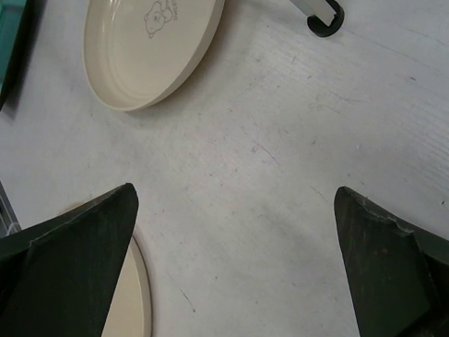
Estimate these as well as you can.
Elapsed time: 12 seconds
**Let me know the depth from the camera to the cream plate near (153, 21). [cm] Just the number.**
35

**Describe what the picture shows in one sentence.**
Dark gripper fingers reach over a scuffed light grey surface with two round cream dishes, one partly hidden, and a green object at the upper left edge.

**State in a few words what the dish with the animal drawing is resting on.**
A scuffed, light grey surface

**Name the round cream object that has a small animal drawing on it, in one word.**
Plate

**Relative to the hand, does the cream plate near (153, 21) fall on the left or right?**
left

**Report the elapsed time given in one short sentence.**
The elapsed time is 12 seconds.

